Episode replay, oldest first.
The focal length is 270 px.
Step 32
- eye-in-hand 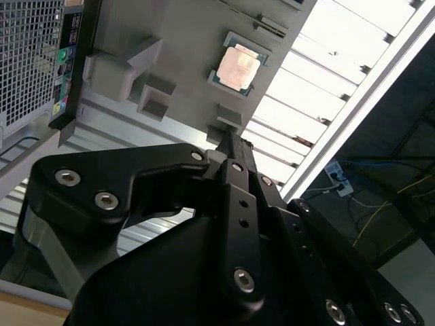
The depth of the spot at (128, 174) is 83 millimetres.
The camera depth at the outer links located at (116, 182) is 78 millimetres.
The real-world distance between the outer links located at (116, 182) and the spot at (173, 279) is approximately 33 millimetres.
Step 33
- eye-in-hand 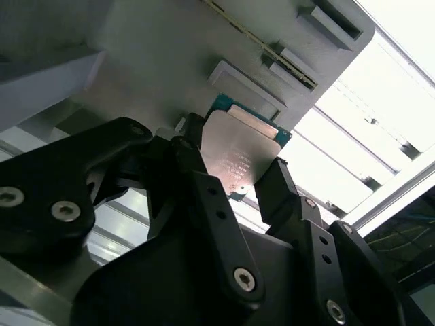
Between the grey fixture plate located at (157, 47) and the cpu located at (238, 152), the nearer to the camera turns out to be the cpu.
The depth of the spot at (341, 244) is 105 millimetres.
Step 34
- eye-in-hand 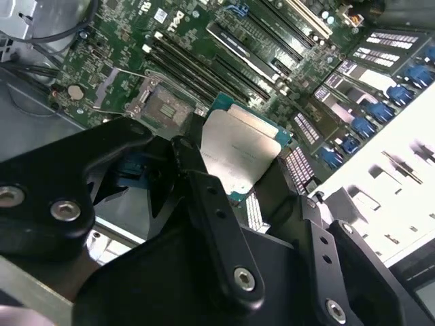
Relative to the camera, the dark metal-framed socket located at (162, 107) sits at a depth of 372 millimetres.
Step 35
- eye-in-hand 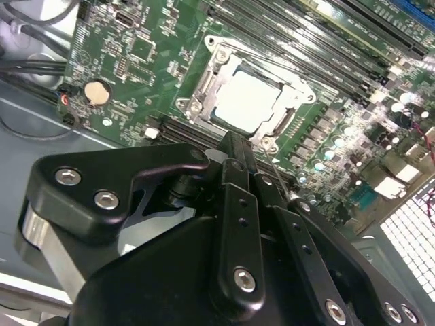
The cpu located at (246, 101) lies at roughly 224 millimetres from the camera.
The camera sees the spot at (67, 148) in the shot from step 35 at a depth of 223 millimetres.
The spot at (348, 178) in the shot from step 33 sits 235 millimetres from the camera.
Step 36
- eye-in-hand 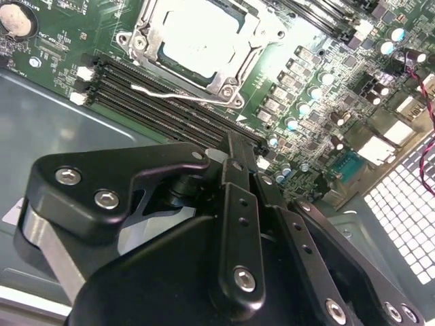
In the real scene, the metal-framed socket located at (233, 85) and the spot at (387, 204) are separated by 140 millimetres, point to point.
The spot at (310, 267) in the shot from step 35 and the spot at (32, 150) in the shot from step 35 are 216 millimetres apart.
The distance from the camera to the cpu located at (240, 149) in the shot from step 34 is 142 millimetres.
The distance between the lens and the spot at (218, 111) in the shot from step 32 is 341 millimetres.
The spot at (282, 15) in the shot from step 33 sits 169 millimetres from the camera.
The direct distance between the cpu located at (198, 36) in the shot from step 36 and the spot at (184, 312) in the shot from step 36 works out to 170 millimetres.
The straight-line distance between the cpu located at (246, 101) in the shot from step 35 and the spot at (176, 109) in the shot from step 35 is 63 millimetres.
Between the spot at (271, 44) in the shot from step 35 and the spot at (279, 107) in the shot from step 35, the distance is 50 millimetres.
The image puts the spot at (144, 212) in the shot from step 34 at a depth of 340 millimetres.
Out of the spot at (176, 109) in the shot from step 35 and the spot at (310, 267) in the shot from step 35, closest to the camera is the spot at (310, 267) in the shot from step 35.
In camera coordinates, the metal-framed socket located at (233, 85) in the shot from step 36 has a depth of 202 millimetres.
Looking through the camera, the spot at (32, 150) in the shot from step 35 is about 206 millimetres away.
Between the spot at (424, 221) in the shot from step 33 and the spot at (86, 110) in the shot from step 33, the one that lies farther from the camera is the spot at (424, 221) in the shot from step 33.
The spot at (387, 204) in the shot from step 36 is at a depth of 190 millimetres.
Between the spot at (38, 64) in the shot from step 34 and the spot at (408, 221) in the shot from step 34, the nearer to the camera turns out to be the spot at (38, 64) in the shot from step 34.
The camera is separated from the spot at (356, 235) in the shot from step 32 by 1590 millimetres.
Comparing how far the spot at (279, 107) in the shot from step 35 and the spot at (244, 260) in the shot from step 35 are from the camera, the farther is the spot at (279, 107) in the shot from step 35.
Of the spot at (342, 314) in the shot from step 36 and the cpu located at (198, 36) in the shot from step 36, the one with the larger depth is the cpu located at (198, 36) in the shot from step 36.
